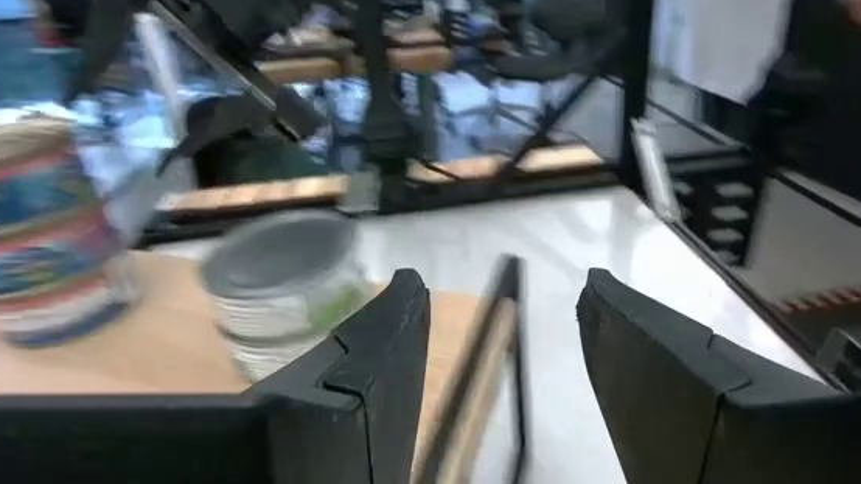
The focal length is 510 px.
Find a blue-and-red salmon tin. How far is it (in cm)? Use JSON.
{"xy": [31, 260], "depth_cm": 29.0}
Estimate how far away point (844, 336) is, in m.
0.409
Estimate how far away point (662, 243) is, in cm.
64.5
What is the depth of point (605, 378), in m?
0.089
